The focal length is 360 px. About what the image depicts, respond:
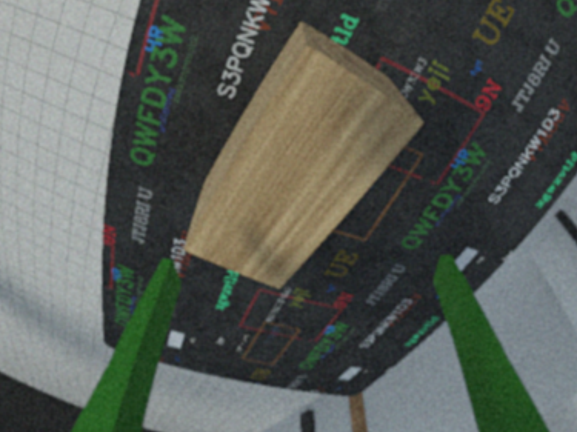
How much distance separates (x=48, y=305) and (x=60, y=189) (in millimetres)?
183

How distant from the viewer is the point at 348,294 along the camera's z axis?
0.316 m

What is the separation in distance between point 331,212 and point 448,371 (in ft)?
7.743

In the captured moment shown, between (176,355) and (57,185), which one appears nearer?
(57,185)

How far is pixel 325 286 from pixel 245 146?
0.187 meters

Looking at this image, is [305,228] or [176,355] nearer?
[305,228]

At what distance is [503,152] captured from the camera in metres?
0.225

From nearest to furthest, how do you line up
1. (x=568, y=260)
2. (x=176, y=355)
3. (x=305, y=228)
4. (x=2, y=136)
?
(x=305, y=228), (x=2, y=136), (x=176, y=355), (x=568, y=260)

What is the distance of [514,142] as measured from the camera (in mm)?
220

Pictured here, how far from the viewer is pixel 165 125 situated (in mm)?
215

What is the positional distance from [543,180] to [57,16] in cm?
36.5

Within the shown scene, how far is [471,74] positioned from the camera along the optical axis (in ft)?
0.628

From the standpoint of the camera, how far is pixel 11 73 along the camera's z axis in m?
0.186

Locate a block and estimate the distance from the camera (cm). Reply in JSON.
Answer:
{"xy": [299, 159], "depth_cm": 15.7}

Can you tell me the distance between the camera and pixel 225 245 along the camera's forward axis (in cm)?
18.9

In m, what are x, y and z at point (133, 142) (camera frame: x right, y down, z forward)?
(-0.103, -0.047, 0.222)

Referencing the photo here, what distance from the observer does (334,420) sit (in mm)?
2514

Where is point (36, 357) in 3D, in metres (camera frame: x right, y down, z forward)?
(-0.387, 0.220, 0.438)
